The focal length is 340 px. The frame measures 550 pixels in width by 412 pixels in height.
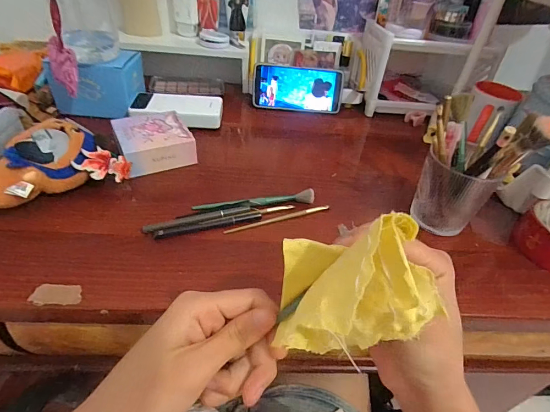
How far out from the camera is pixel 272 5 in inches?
26.26

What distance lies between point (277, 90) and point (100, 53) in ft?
0.95

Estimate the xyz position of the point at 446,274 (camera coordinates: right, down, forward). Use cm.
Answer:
(10.5, 4.2, 20.5)

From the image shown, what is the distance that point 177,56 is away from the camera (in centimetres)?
66.4

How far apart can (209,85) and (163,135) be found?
0.841ft

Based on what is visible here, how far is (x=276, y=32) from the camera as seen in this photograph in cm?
69.4

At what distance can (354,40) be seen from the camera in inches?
28.08

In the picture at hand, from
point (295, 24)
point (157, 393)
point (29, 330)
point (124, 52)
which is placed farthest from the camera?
point (295, 24)

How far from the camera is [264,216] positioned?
425 mm

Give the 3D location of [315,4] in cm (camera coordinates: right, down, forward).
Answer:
(8.1, -40.1, 67.4)

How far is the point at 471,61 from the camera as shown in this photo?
58.6cm

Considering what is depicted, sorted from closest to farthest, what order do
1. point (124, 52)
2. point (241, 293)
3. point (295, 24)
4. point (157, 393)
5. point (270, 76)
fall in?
point (157, 393) → point (241, 293) → point (124, 52) → point (270, 76) → point (295, 24)

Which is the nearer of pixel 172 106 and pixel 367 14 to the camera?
pixel 172 106

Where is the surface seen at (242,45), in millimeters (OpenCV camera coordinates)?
(-63, -314, 669)

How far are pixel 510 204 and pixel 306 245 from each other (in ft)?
1.45

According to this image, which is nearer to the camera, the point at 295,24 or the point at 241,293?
the point at 241,293

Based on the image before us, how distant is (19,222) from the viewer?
40.0 centimetres

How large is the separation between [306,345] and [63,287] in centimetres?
25.8

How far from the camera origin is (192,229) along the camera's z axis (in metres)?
0.40

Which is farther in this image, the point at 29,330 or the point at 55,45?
the point at 55,45

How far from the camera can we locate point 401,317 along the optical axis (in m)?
0.15

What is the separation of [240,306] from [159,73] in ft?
1.98

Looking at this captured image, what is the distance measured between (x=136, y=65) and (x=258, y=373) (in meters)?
0.53
